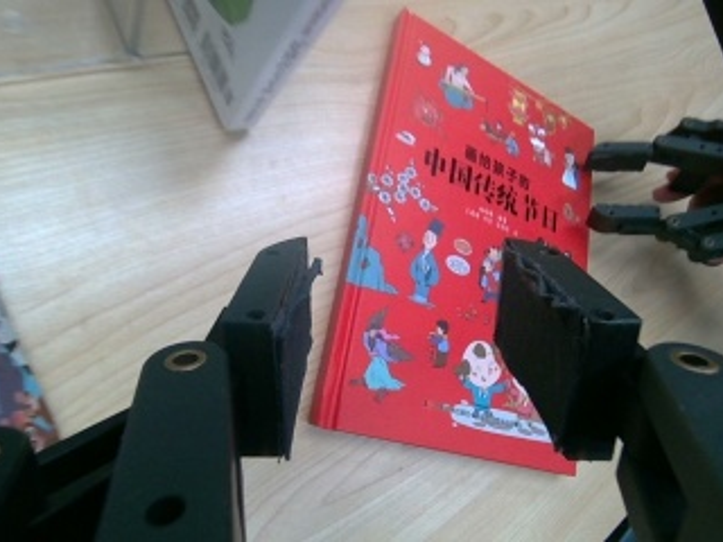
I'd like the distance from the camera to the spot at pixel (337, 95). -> Estimated at 27.3 cm.
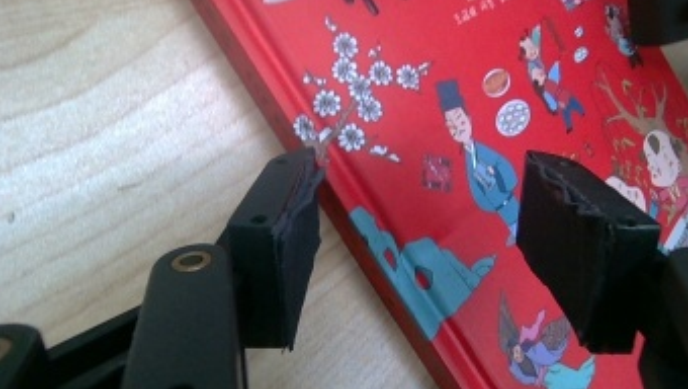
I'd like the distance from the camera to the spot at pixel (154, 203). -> Estimated at 9.8 cm.
